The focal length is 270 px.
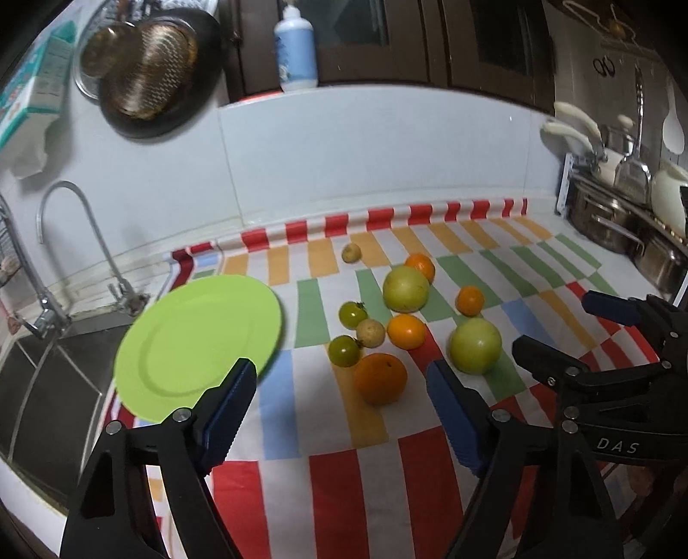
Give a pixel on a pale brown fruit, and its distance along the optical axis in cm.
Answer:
[371,332], 23.7 cm

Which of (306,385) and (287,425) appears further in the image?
(306,385)

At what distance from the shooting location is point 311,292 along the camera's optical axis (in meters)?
0.32

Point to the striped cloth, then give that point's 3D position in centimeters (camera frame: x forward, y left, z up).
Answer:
(331, 486), at (14.9, 0.7, -13.7)

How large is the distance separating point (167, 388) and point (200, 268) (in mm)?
242

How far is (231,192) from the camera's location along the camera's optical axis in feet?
1.24

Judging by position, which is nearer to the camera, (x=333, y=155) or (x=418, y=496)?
(x=418, y=496)

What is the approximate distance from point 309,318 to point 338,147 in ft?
0.88

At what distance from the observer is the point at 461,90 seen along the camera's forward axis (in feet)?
1.22

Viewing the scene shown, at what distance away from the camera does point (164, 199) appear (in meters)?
0.35

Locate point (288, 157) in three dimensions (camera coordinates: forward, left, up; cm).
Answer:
(36.3, 8.0, 20.7)

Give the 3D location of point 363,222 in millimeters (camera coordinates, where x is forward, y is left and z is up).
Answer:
(430, -38, 116)

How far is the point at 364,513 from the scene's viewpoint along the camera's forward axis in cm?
13.1

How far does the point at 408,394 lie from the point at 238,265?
320 millimetres

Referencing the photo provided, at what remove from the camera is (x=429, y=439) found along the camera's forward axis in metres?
0.17

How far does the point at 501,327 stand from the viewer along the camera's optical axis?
0.25 metres

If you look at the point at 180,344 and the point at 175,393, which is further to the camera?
the point at 180,344

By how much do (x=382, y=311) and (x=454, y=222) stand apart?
0.28 metres

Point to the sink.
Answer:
(47, 387)

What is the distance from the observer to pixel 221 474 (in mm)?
154

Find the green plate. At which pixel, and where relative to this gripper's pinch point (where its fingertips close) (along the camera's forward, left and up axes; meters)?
[172,344], offset (0.133, 0.199, -0.027)
